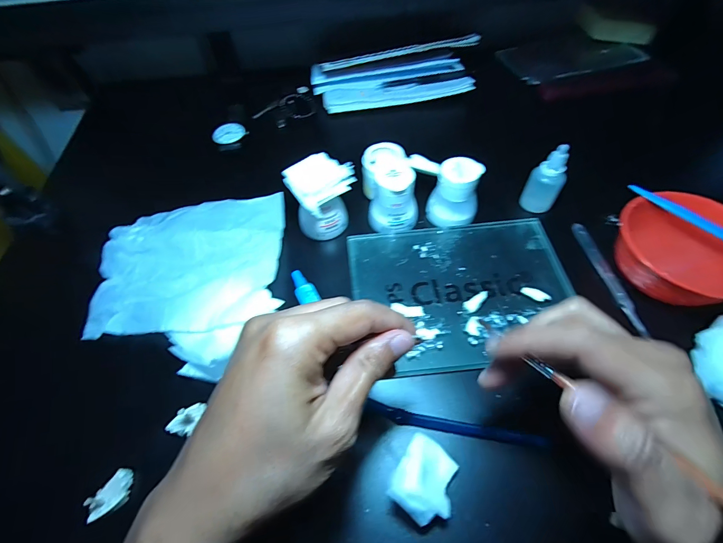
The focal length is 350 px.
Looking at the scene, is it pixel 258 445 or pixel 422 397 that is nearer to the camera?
pixel 258 445

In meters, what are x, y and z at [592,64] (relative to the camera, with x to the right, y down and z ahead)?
(0.356, -0.318, 0.542)

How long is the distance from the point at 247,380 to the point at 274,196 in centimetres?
29.5

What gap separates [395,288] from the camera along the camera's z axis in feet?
1.105

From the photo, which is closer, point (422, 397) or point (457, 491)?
point (457, 491)

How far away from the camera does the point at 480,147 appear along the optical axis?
1.849 ft

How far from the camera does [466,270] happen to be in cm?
33.9

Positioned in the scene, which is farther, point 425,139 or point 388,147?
point 425,139

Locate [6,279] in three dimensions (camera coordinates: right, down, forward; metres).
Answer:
(-0.390, 0.008, 0.387)

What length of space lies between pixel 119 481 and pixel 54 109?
1.993 ft

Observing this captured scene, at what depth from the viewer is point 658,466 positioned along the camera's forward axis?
0.445 ft

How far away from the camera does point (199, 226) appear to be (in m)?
0.372

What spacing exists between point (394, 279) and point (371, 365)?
0.546 ft

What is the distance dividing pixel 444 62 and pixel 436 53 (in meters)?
0.016

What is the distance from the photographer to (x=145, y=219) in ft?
1.285

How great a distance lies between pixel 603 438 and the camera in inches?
5.59

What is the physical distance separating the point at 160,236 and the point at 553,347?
0.368 m

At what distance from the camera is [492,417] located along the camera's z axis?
0.273m

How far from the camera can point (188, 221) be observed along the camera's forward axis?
1.245 feet

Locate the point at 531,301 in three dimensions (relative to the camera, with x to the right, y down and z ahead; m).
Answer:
(0.153, 0.027, 0.318)

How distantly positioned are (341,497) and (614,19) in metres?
0.758

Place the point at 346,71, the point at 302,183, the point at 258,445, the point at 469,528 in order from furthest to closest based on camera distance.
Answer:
the point at 346,71
the point at 302,183
the point at 469,528
the point at 258,445

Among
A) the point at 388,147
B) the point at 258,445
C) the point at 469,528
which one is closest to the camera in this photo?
the point at 258,445
